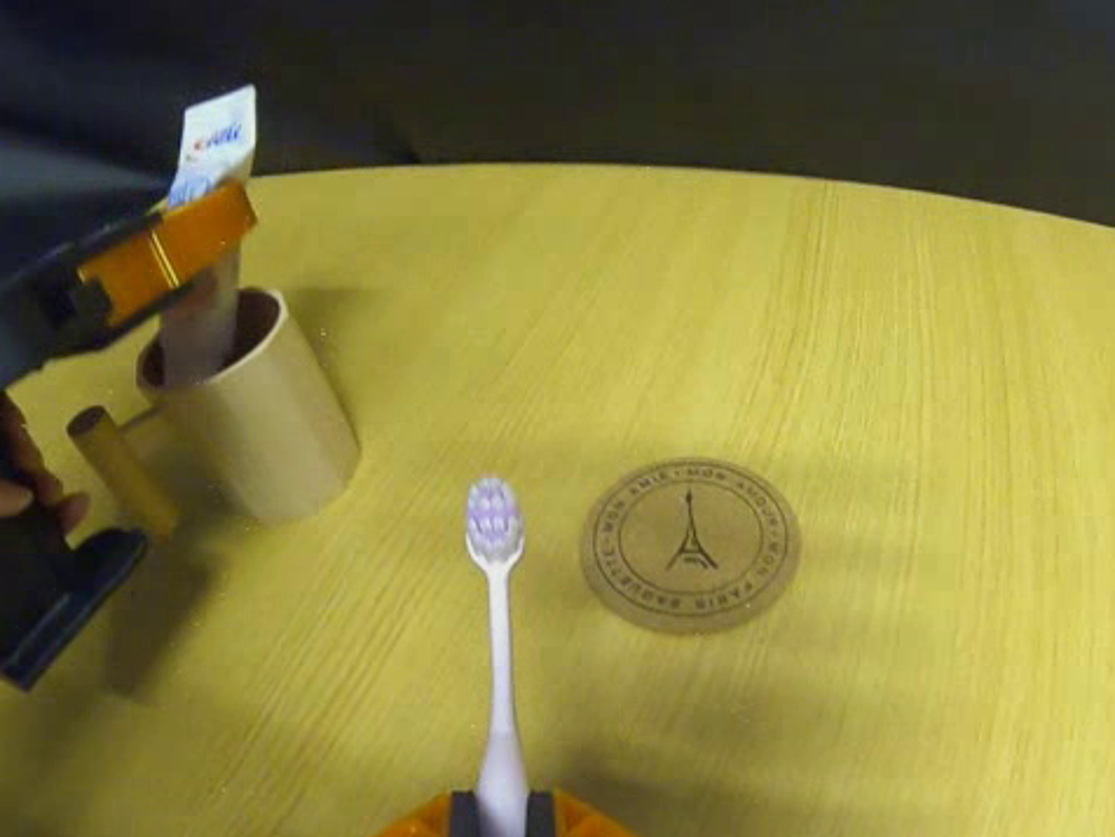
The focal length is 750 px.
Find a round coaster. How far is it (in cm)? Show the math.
Pixel: (692, 545)
Edges: (582, 547), (797, 547)
Apparent span = 797 − 582 = 215 px
Real span ≈ 9.3 cm
Distance from the camera = focal length × real span ÷ apparent span = 750 × 9.3 ÷ 215 = 32.4 cm
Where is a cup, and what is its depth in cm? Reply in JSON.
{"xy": [254, 409], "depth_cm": 32.6}
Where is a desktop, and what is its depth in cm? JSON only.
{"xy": [961, 554], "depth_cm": 26.6}
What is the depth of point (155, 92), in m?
0.579
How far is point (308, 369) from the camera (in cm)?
34.2
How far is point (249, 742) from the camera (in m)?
0.293
